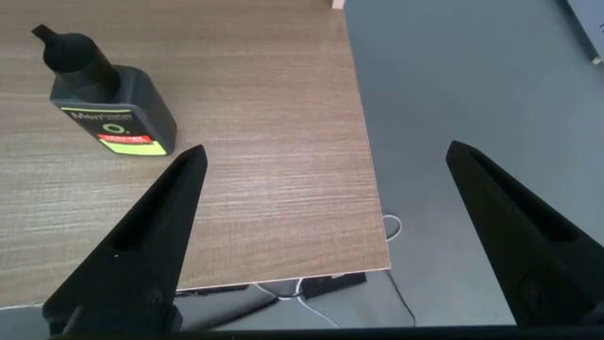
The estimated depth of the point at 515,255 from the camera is 8.7 centimetres.
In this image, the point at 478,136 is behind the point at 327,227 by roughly 91.6 centimetres.
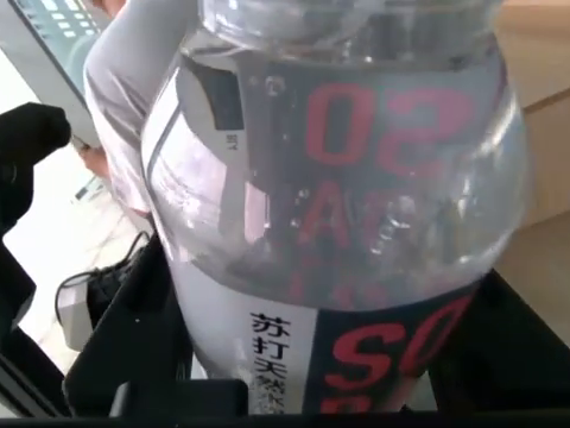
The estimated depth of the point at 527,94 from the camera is 71.5 centimetres.
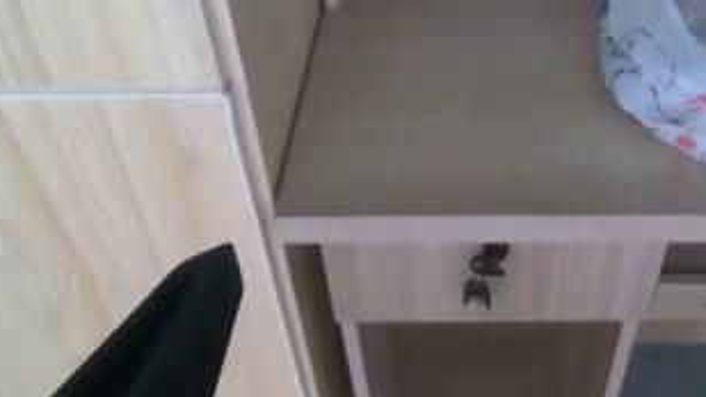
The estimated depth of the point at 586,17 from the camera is 71.3 centimetres.
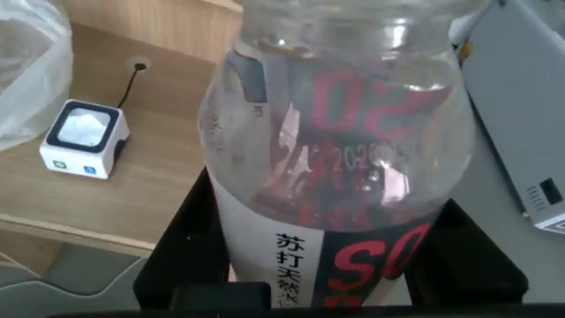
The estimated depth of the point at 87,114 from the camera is 50.4 centimetres.
